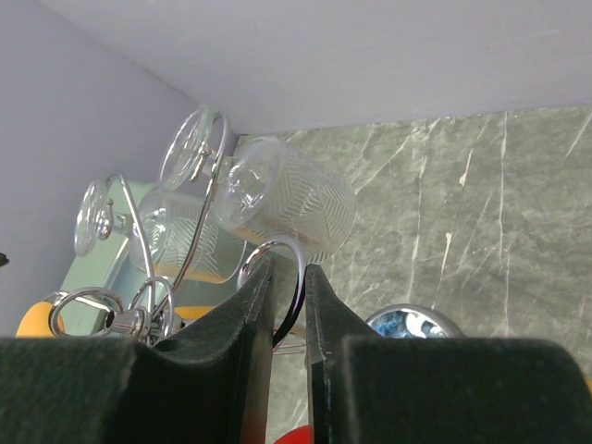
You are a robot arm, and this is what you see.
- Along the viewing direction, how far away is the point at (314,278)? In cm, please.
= 12.3
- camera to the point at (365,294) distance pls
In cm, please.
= 51.7
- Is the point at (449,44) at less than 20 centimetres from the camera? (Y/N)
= N
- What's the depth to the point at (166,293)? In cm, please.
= 23.1
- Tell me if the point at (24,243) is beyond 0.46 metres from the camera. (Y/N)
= Y
